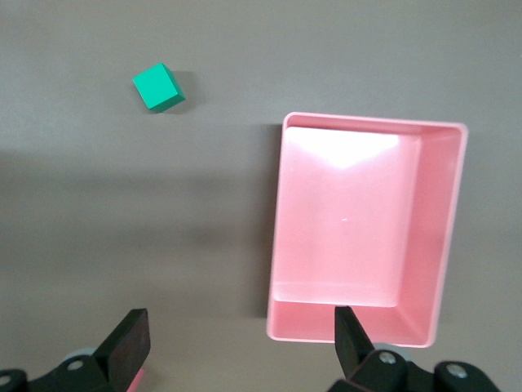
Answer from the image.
<question>The pink bin @ column 367, row 121 — depth? (in cm) Tell me briefly.</question>
<answer>That's 41.0 centimeters.</answer>
<question>Wider than 2 centimeters? I mean the green cube @ column 158, row 88. (Y/N)</question>
<answer>Y</answer>
<question>What's the camera depth reading for the green cube @ column 158, row 88? (in cm) Tell me briefly.</question>
<answer>It's about 44.8 centimeters away.</answer>
<question>Report the point-to-point distance between the green cube @ column 158, row 88 and the pink bin @ column 367, row 121. (in cm) Tell me briefly.</question>
<answer>Roughly 29.2 centimeters.</answer>
